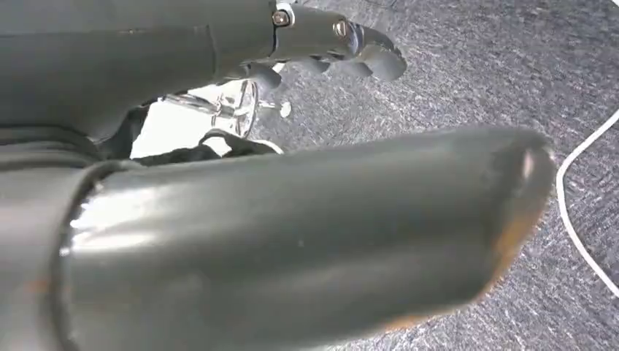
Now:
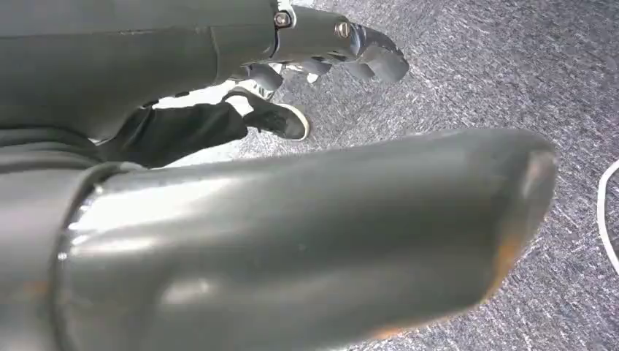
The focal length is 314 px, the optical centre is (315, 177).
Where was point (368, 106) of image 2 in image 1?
[341, 135]
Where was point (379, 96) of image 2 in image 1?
[350, 124]
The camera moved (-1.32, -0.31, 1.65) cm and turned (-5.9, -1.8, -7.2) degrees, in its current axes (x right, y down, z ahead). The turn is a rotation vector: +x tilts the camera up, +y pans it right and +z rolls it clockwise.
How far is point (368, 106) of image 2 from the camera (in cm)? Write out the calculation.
Same point in image 1: (341, 135)
Lens distortion: small
With the camera's turn undone = (341, 135) rotated by (5.9, 1.8, 7.2) degrees = (359, 106)
Shift in x = 359 − 368 = -9 px, too small to triangulate
Depth by eye ≈ 50.3 cm
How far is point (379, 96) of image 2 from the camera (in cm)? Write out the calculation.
Same point in image 1: (350, 124)
Lens distortion: small
With the camera's turn undone = (350, 124) rotated by (5.9, 1.8, 7.2) degrees = (370, 95)
Shift in x = 370 − 379 = -9 px, too small to triangulate
Depth by eye ≈ 49.4 cm
